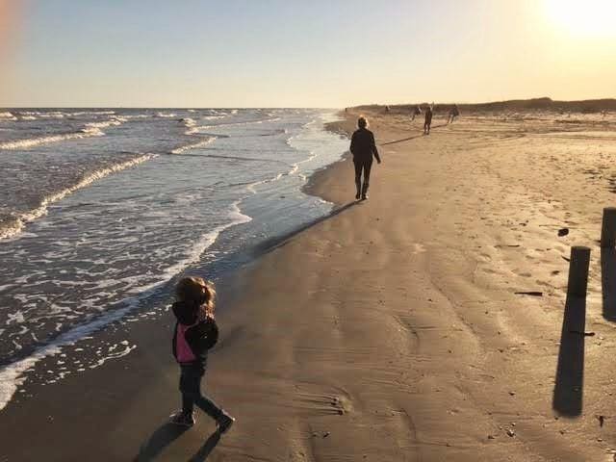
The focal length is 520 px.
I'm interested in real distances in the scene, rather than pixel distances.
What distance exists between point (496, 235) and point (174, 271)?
5.12 meters

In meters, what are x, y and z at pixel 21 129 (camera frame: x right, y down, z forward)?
(-25.51, -9.05, 46.22)

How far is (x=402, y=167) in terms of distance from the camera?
58.0ft

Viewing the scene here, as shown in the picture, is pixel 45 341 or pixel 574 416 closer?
pixel 574 416

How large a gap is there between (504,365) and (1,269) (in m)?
6.80

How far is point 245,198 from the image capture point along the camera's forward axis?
43.4 ft

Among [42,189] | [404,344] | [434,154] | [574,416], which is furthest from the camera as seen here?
[434,154]

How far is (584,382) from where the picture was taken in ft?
13.7

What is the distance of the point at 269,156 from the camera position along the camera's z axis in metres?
23.8

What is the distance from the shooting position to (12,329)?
5496mm

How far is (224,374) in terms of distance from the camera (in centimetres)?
451

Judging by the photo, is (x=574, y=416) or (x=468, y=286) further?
(x=468, y=286)

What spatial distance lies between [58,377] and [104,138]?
35430 mm

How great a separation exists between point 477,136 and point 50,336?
29.8 m

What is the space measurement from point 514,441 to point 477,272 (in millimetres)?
3512

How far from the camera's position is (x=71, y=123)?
58.6m

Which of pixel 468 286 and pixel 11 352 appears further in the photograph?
pixel 468 286

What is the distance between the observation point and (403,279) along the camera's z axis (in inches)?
263

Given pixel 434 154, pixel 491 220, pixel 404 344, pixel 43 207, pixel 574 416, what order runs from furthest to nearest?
pixel 434 154, pixel 43 207, pixel 491 220, pixel 404 344, pixel 574 416

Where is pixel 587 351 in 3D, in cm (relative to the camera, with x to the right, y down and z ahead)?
(252, 109, 468)

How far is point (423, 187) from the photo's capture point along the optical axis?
44.5 ft

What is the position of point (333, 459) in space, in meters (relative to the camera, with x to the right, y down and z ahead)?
(0.17, 1.48, 3.36)

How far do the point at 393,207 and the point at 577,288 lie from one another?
5637 mm
